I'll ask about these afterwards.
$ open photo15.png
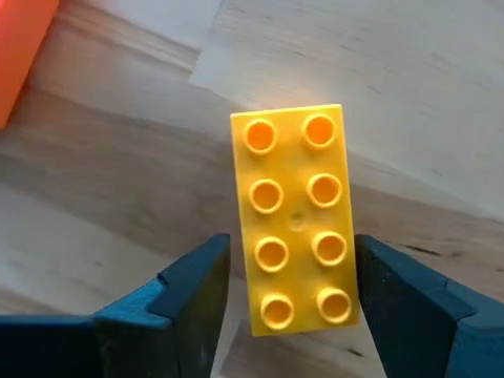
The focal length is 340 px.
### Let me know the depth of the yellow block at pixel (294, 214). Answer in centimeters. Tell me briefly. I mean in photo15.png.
The depth is 9.5 cm.

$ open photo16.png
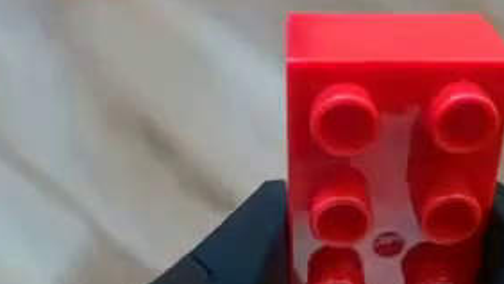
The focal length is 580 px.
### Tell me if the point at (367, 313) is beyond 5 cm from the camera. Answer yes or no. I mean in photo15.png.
yes

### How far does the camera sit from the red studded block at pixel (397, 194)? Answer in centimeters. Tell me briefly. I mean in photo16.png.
8.2 cm, roughly.

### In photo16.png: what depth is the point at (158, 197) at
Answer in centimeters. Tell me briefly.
Roughly 21.9 cm.

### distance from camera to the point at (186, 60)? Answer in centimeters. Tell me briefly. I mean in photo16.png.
The depth is 20.4 cm.

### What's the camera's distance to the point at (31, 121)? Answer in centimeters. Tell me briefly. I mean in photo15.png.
Somewhere near 11.7 cm.

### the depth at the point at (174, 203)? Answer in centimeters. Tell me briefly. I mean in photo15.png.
The depth is 11.6 cm.

